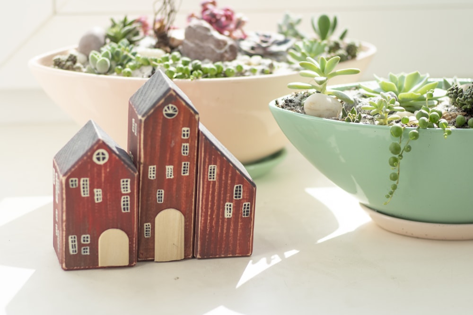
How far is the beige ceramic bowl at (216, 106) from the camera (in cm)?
84.2
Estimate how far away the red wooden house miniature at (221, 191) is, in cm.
71.5
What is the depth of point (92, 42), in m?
0.913
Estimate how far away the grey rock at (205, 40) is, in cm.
90.0
